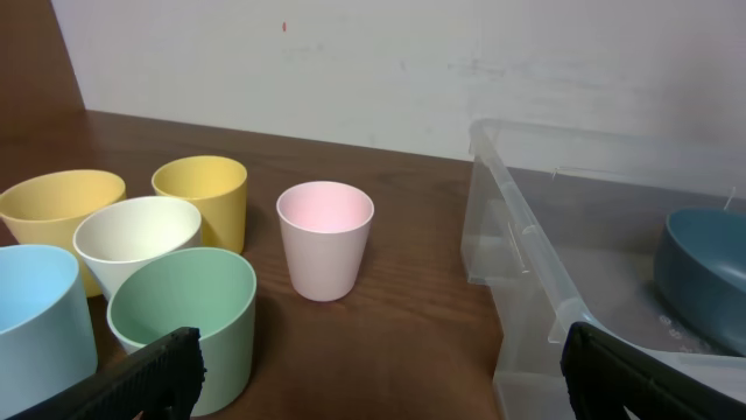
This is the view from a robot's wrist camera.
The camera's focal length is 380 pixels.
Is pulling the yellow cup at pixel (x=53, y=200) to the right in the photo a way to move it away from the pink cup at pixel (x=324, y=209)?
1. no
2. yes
1. no
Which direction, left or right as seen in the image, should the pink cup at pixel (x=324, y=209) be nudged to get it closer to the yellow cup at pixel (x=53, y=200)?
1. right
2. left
2. left
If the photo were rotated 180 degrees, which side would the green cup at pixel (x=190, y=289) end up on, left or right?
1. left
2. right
2. right
